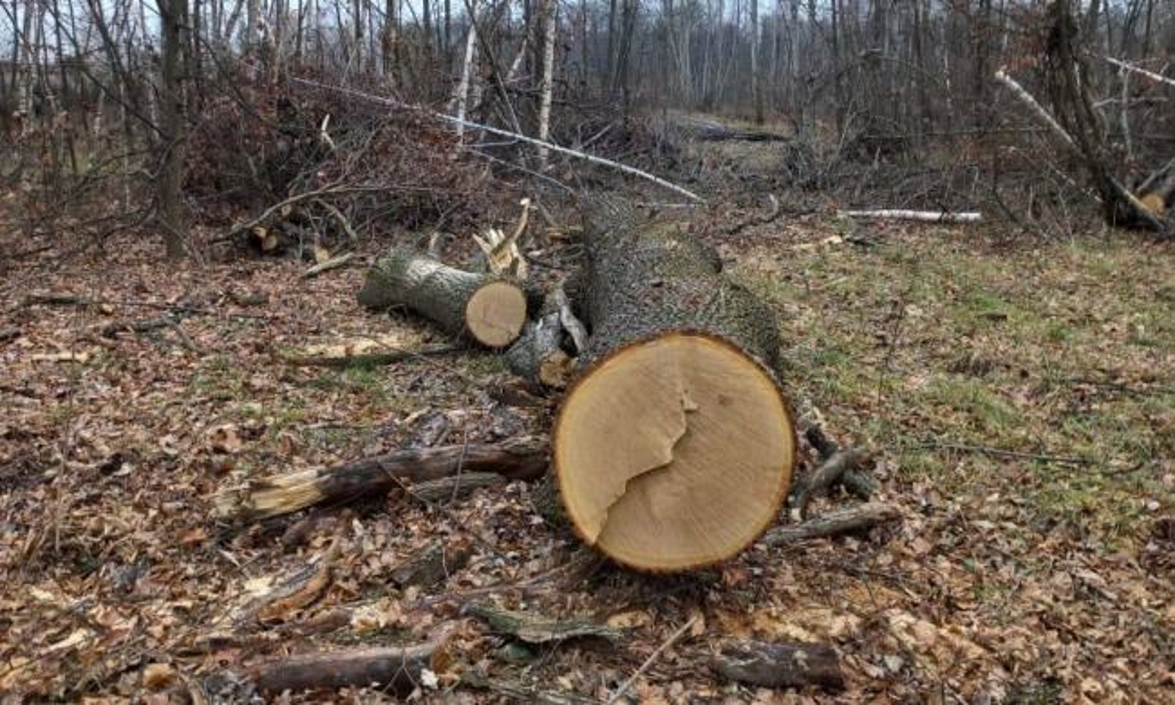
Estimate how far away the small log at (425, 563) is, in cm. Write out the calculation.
Endpoints: (401, 589), (466, 547)
True size ≈ 30.4 cm
Apparent size = √((466 − 401)² + (589 − 547)²) = 77 px
Focal length ≈ 820 px
Distance from the camera = focal length × true size / apparent size = 820 × 30.4 / 77 = 323.7 cm
